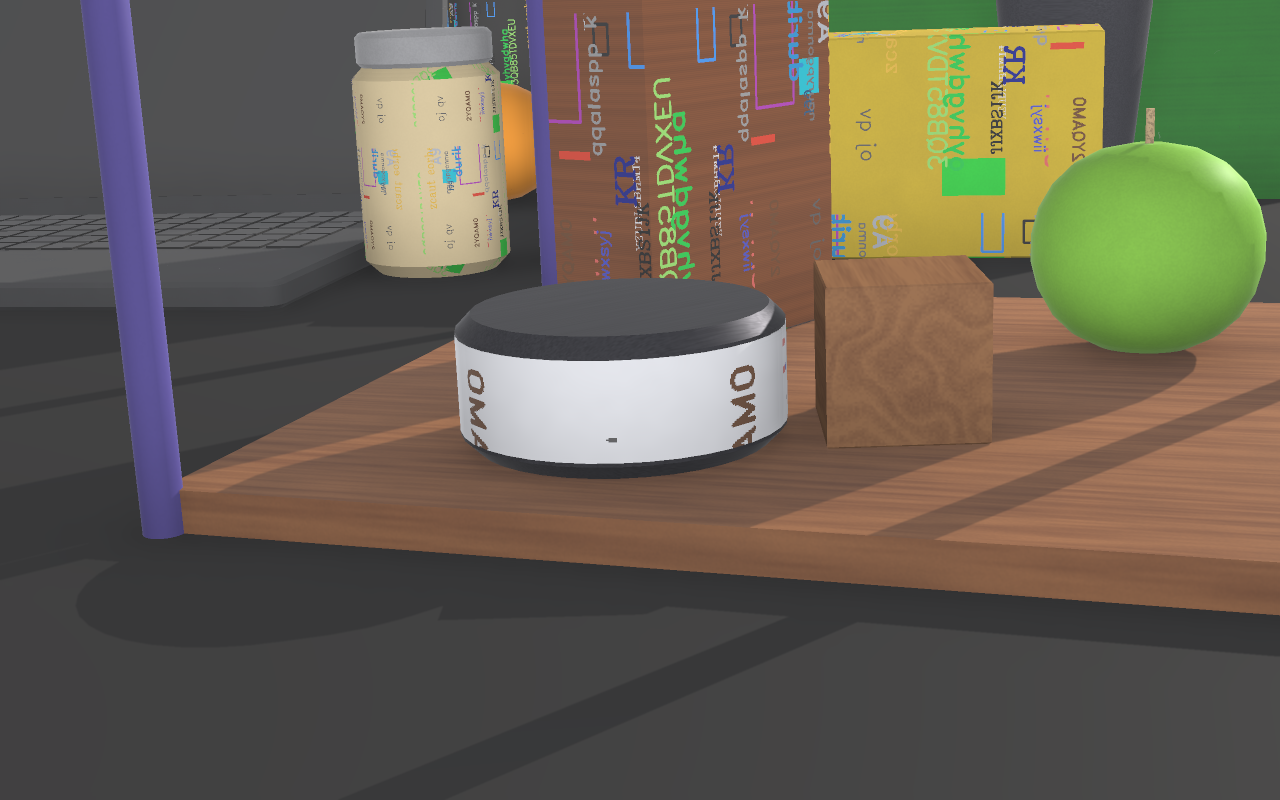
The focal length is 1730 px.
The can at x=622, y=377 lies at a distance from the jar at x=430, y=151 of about 36.7 cm.
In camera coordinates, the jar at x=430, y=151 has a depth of 74.6 cm.
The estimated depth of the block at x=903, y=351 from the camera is 42.5 cm.
